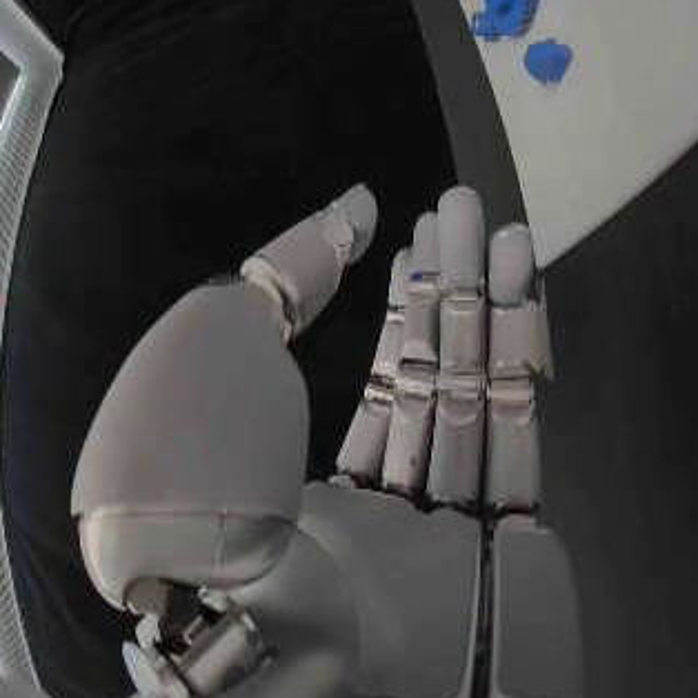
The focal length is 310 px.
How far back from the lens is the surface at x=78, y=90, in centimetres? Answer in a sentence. The distance from the camera to the surface at x=78, y=90 is 86.7 centimetres.
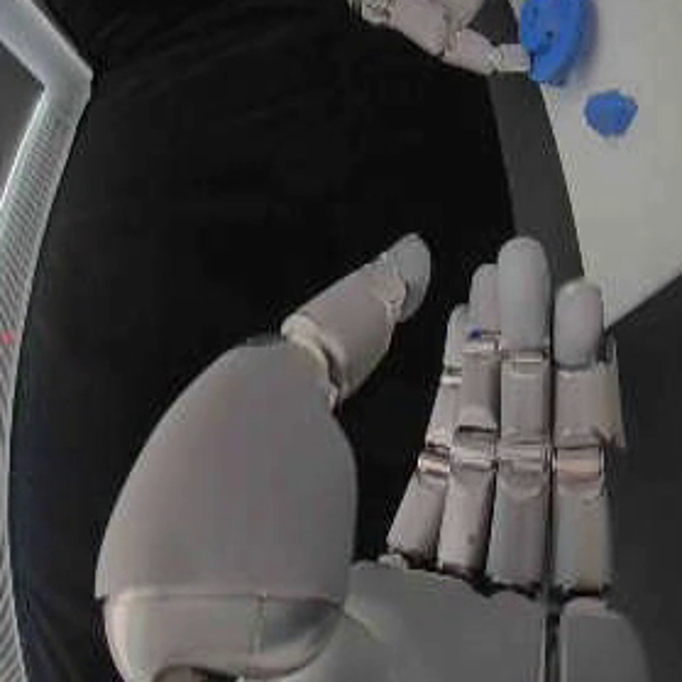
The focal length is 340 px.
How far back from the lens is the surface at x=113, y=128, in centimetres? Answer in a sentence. The distance from the camera to the surface at x=113, y=128 is 118.2 centimetres.
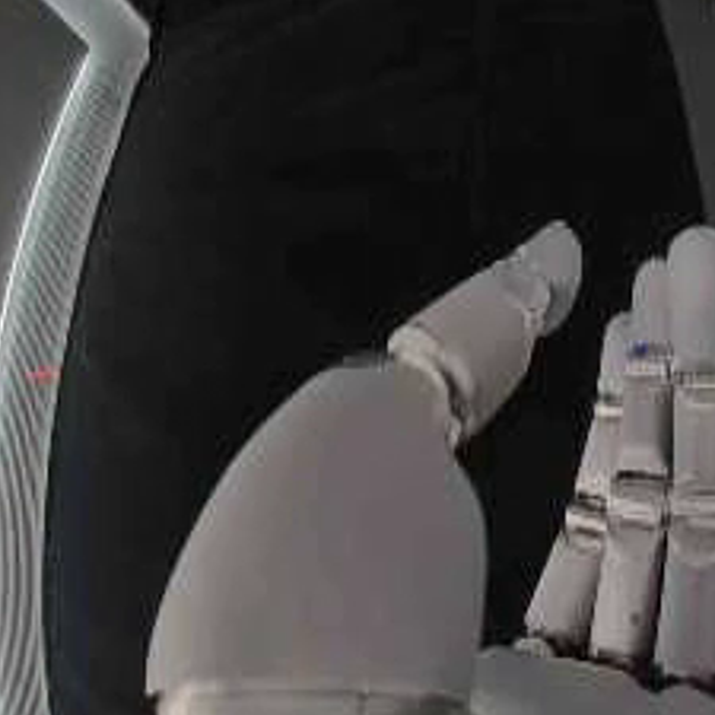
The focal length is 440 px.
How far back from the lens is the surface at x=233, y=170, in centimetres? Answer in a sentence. The distance from the camera to the surface at x=233, y=170 is 115.7 centimetres.
